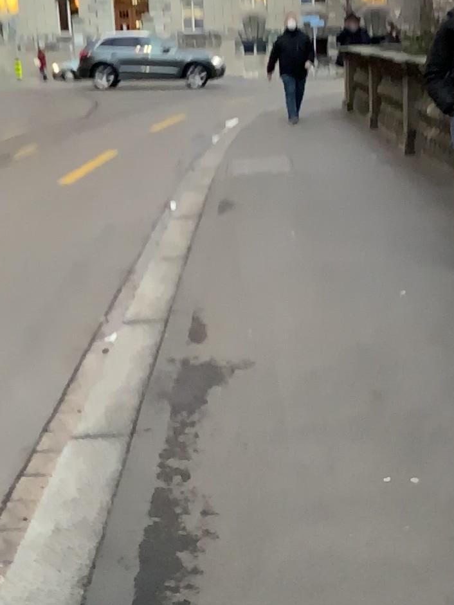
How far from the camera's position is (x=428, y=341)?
14.8ft

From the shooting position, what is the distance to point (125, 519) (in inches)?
127

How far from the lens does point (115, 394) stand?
4349 mm

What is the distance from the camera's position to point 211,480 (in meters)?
3.44

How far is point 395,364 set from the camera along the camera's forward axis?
429 cm

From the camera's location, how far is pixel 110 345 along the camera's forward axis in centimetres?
500

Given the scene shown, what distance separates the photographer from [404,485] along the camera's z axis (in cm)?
328

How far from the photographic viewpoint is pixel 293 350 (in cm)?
454
